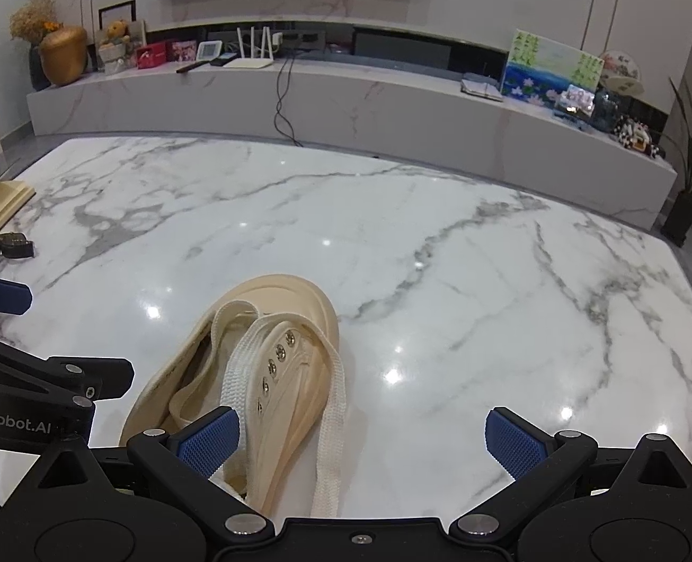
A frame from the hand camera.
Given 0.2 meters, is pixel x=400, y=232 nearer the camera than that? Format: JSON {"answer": false}
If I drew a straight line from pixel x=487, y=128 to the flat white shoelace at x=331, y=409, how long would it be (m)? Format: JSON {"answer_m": 1.348}
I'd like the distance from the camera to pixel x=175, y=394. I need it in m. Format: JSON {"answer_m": 0.198}
